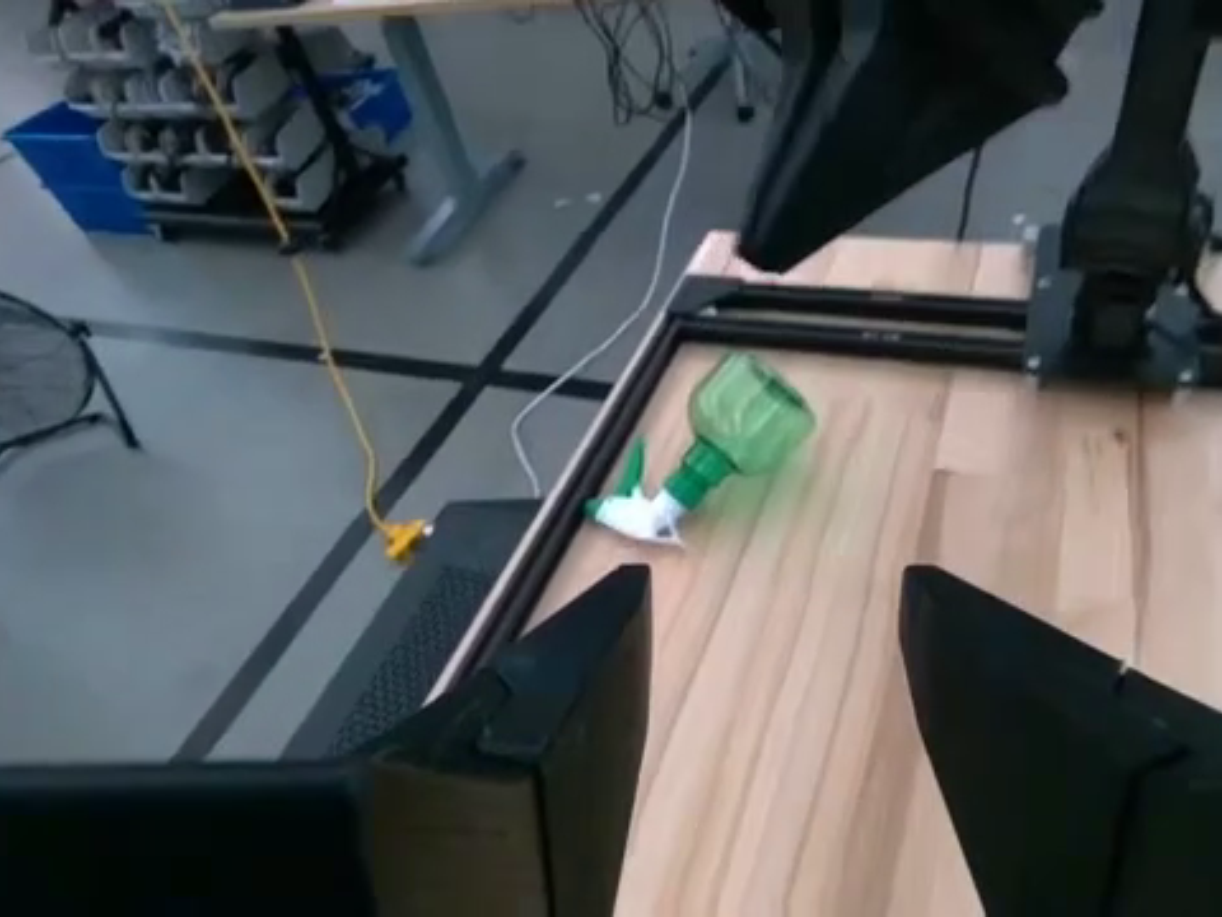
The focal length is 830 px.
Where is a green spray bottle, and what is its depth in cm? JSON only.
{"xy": [747, 408], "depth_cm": 61.0}
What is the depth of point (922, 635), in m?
0.095
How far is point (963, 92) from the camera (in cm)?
19.8
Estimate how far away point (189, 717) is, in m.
1.619
